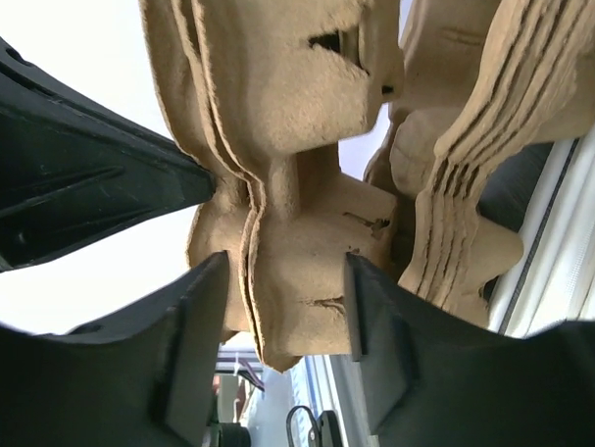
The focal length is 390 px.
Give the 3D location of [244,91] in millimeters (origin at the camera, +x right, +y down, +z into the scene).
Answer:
(-17, -43, 123)

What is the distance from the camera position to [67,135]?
13.1cm

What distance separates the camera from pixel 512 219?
189 millimetres

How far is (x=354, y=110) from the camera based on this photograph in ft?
0.394

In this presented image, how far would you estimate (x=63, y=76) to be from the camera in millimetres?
347

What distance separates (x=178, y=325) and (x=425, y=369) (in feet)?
0.179

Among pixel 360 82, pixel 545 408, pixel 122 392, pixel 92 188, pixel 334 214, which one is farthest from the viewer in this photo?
pixel 334 214

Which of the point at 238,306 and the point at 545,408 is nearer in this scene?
the point at 545,408

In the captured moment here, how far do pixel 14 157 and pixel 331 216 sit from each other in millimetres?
120

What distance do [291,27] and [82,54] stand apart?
309 millimetres

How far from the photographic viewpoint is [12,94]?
0.122 metres

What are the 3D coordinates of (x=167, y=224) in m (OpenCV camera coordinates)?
(-0.166, 0.002, 0.486)

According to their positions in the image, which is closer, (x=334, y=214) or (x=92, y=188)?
(x=92, y=188)

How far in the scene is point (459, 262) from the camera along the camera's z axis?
0.163m

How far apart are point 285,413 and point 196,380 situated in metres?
0.486

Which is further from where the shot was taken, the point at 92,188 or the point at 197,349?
the point at 92,188

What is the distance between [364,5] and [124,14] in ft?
0.967

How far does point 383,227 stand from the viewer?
0.558 feet

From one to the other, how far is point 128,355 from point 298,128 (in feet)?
0.287

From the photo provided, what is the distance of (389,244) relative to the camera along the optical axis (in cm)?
17.5

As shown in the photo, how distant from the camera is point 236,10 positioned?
0.110m

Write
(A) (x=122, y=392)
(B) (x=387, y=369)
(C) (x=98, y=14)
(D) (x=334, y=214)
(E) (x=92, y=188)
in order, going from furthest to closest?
(C) (x=98, y=14) → (D) (x=334, y=214) → (E) (x=92, y=188) → (B) (x=387, y=369) → (A) (x=122, y=392)

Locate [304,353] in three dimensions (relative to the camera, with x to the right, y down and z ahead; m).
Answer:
(0.003, 0.062, 0.183)
